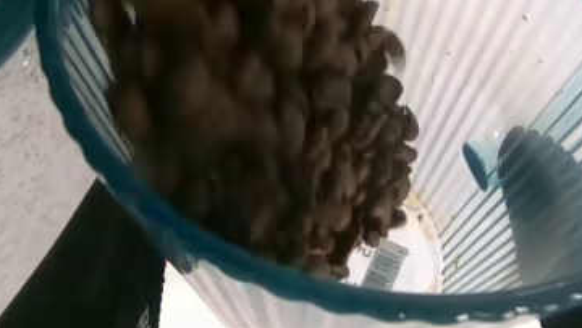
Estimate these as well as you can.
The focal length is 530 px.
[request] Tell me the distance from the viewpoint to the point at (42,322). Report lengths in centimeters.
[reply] 7.5 centimeters.
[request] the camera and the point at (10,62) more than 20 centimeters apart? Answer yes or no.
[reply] Yes.
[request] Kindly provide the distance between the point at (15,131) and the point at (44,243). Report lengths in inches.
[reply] 6.1 inches.
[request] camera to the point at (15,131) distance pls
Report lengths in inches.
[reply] 11.2 inches.
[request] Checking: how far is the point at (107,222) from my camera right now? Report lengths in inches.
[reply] 3.6 inches.
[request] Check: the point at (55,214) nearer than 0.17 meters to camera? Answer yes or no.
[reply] No.
